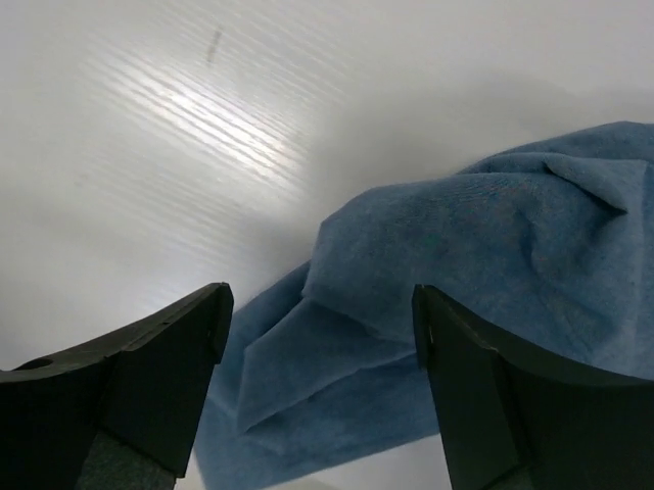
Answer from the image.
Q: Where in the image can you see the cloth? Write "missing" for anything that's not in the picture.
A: 460,277
